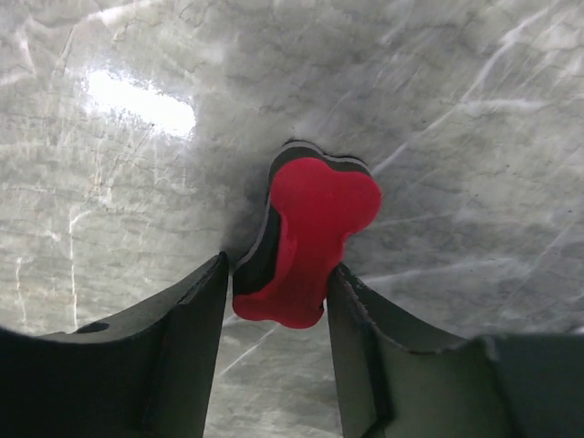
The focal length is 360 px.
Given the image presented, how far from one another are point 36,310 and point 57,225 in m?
0.052

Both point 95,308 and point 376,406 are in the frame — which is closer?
point 376,406

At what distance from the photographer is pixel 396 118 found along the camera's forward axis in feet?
0.403

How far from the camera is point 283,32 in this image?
10.8 cm

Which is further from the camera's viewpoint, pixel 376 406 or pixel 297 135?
pixel 297 135

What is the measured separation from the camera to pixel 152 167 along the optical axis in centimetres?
12.9

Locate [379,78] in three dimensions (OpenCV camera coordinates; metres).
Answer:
(0.029, -0.047, 0.116)

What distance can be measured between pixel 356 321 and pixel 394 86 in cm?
7.8

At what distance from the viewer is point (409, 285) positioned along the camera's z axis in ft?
0.533

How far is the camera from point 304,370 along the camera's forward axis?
0.628 ft

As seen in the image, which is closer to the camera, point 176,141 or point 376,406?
point 376,406

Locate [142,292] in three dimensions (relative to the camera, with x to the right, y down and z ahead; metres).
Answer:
(-0.066, 0.032, 0.160)

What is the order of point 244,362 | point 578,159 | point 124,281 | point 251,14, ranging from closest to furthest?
point 251,14, point 578,159, point 124,281, point 244,362

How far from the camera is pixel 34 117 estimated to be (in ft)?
0.388

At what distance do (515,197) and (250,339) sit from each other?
13.4cm

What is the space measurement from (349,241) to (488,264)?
65 mm

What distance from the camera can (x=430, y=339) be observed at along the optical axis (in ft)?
0.227

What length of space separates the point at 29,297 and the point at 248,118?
130mm

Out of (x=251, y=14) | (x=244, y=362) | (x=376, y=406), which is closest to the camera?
(x=376, y=406)

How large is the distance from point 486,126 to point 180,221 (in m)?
0.119

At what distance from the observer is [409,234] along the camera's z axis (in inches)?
5.83

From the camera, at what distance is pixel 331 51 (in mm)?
111

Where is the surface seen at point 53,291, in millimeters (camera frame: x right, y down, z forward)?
(-106, 31, 158)
